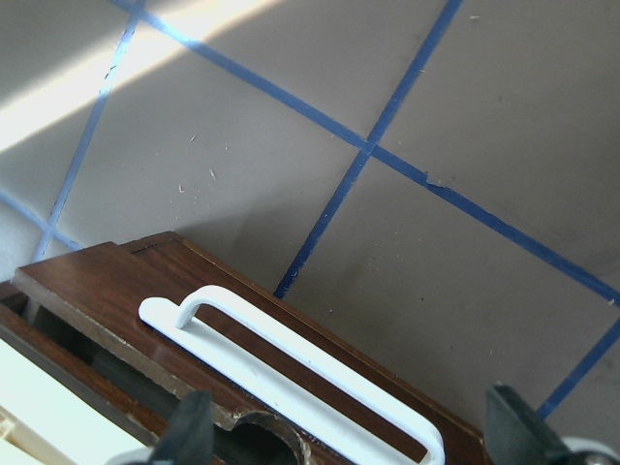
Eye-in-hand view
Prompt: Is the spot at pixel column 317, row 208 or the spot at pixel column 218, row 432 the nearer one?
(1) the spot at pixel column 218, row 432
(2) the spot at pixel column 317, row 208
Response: 1

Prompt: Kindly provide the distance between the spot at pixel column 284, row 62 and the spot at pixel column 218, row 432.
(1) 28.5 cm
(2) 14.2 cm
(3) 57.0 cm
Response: 1

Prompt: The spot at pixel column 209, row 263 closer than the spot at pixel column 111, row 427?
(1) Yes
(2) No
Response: 2

